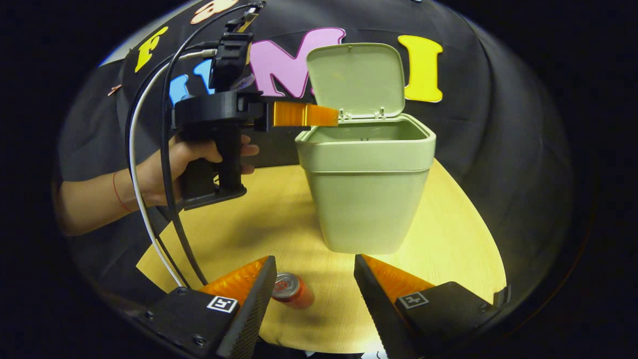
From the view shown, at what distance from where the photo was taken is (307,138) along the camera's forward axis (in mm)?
275

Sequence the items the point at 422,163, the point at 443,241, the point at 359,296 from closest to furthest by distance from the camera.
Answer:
1. the point at 422,163
2. the point at 359,296
3. the point at 443,241

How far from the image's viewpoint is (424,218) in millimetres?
377

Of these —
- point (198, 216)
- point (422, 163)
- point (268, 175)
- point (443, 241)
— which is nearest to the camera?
point (422, 163)

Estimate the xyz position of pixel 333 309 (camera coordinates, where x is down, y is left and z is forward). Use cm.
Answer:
(25.9, -2.9, 22.7)

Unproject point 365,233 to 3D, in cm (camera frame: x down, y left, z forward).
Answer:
(10.8, -8.3, 28.9)

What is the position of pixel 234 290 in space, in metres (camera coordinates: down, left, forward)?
(0.076, 0.051, 0.076)

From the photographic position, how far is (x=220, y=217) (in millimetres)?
515

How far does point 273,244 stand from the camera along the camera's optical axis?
15.48 inches

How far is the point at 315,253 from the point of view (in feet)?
1.165

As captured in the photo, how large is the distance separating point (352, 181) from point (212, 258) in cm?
42.6

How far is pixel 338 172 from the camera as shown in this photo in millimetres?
227

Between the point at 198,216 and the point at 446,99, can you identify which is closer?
the point at 446,99

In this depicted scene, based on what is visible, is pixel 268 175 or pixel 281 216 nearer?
pixel 281 216

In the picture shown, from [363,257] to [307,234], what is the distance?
301 millimetres

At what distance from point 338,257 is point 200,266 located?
365 millimetres

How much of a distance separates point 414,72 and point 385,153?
1.550ft

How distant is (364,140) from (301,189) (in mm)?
300

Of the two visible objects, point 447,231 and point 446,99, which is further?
point 446,99

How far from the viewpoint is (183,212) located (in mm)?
575

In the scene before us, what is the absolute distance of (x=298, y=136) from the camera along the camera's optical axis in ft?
0.854

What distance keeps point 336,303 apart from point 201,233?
1.546ft

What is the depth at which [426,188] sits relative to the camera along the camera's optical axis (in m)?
0.478
